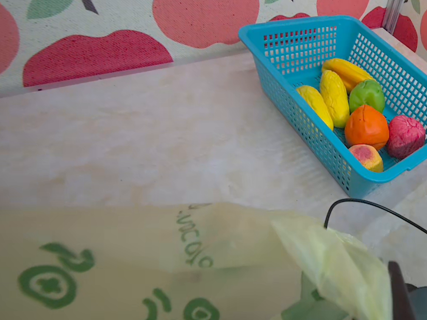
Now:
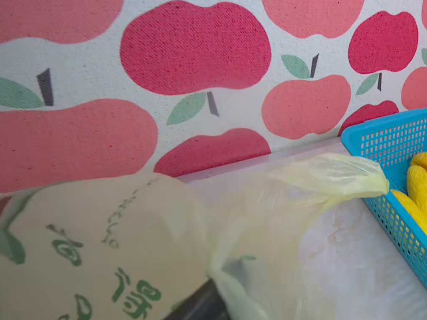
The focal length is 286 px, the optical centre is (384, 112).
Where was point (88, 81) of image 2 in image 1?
out of view
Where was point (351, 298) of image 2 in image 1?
[258, 171]
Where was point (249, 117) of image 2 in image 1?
[138, 18]
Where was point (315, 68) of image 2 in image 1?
out of view
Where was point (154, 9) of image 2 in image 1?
out of view
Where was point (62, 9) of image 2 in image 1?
out of view
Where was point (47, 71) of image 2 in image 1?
out of view
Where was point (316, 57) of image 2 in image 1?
out of view
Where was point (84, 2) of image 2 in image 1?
out of view
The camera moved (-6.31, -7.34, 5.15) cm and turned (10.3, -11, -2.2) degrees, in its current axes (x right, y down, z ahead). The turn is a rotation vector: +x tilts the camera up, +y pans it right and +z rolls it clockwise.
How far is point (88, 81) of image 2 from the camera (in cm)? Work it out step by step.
Same point in image 1: out of view, so can't triangulate
Depth ≈ 35.1 cm
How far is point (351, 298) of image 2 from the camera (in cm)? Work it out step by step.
Same point in image 1: (258, 171)
Lens distortion: small, but non-square pixels can throw off triangulation
Depth ≈ 36.5 cm
